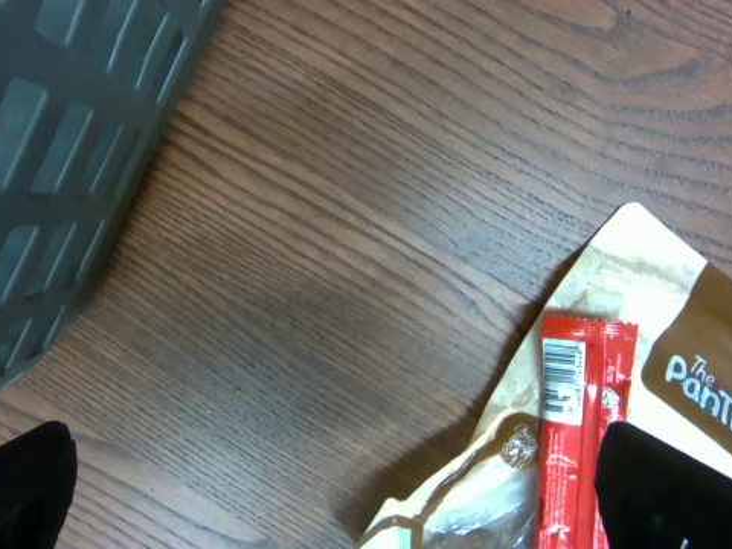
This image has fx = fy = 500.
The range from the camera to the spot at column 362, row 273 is 8.9 inches.
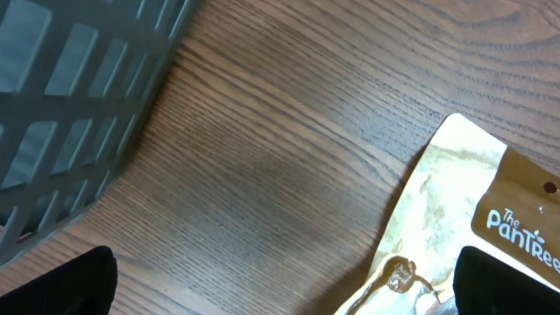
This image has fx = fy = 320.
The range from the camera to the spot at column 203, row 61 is 8.8 inches.
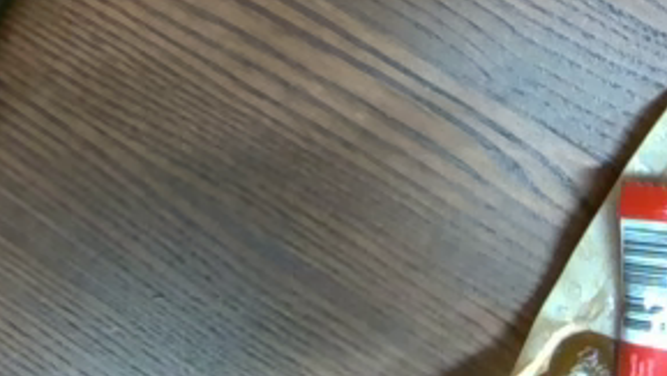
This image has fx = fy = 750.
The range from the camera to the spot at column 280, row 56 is 8.7 inches.
